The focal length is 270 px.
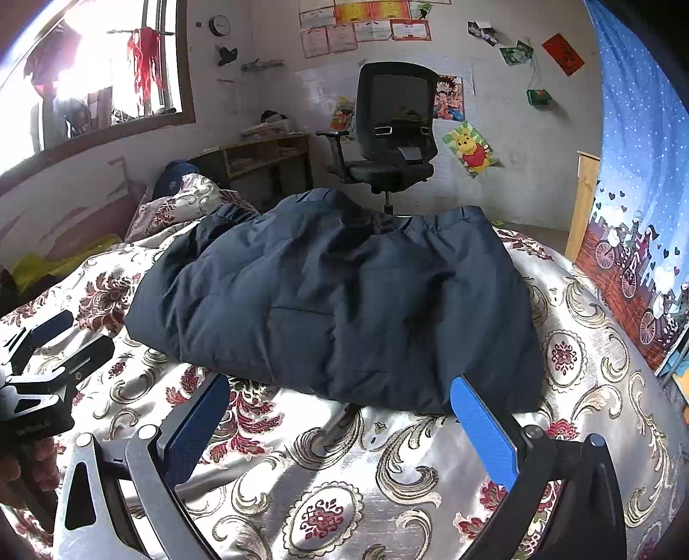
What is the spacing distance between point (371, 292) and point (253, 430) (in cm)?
19.1

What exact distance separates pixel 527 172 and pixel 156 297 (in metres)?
2.247

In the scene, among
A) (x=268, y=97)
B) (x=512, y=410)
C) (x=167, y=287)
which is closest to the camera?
(x=512, y=410)

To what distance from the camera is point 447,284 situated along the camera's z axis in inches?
10.38

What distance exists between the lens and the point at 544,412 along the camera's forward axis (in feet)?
0.616

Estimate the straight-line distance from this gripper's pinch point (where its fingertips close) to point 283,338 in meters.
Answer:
0.115

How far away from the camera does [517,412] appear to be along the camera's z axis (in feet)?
0.659

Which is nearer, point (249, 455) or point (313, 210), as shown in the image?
point (249, 455)

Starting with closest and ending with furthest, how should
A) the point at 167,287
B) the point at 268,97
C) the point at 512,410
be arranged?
the point at 512,410 < the point at 167,287 < the point at 268,97

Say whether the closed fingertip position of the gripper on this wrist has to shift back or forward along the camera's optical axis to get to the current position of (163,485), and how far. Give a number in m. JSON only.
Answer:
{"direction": "back", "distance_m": 0.087}

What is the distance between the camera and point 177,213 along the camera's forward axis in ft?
2.253

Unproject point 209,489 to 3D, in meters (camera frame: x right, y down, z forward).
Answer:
(-0.128, 0.185, 0.183)

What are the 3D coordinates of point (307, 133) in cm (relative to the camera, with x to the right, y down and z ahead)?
(-24.9, -124.6, 170.2)

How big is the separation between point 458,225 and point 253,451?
36.0 cm

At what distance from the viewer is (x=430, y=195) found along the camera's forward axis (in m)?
1.828

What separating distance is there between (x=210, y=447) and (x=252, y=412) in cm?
6.7

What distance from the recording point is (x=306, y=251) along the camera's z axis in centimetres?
27.2

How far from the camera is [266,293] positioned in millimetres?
247

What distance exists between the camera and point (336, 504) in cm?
17.4

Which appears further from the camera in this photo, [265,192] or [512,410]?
[265,192]

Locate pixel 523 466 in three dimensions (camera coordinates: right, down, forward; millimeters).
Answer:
(47, 43, 45)

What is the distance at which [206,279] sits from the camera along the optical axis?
278mm

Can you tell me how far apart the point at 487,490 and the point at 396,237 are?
29.6cm

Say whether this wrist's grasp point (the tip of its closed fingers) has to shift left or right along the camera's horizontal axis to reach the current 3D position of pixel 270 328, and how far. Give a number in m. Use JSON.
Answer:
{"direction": "left", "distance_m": 0.065}

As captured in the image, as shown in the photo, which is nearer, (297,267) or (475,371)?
(475,371)

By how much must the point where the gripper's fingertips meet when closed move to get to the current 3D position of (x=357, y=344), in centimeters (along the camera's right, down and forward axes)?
(1.3, 0.2, 9.3)

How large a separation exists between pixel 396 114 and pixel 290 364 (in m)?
1.157
